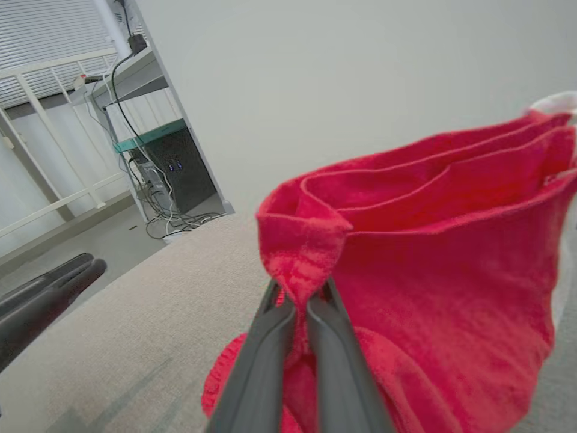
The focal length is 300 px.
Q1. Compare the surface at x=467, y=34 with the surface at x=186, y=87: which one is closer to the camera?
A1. The surface at x=467, y=34.

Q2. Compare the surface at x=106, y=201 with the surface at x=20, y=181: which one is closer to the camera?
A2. The surface at x=20, y=181.

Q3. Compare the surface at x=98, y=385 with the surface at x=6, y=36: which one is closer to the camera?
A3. The surface at x=98, y=385.

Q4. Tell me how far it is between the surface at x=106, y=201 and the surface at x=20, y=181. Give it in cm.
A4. About 55.5 centimetres.

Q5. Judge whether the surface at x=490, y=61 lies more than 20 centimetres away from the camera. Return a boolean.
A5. True

